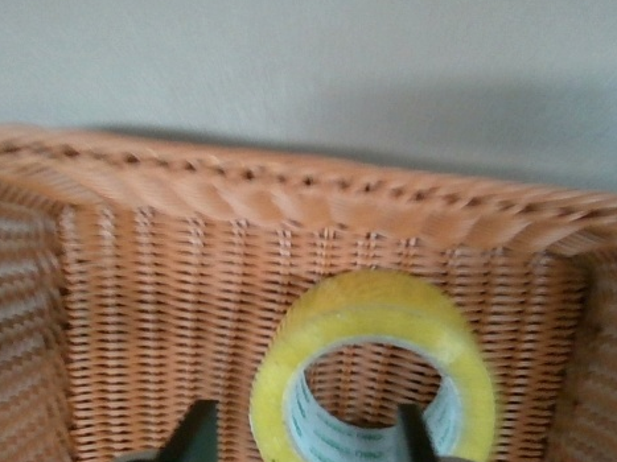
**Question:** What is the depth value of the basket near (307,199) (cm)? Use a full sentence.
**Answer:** Relative to the camera, the basket near (307,199) sits at a depth of 22.4 cm.

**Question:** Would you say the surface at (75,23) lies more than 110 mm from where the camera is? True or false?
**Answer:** True.

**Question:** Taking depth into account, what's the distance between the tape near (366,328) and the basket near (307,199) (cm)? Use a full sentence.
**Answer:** The vector from the tape near (366,328) to the basket near (307,199) has a length of 6.1 cm.

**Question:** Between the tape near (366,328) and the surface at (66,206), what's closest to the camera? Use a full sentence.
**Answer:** The nearer to the camera, of the tape near (366,328) and the surface at (66,206), is the tape near (366,328).

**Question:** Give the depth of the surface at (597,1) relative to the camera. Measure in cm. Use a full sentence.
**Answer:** The estimated depth of the surface at (597,1) from the camera is 23.4 cm.

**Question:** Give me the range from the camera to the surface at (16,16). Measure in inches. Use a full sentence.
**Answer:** Measured from the camera, the surface at (16,16) is 10.2 in away.

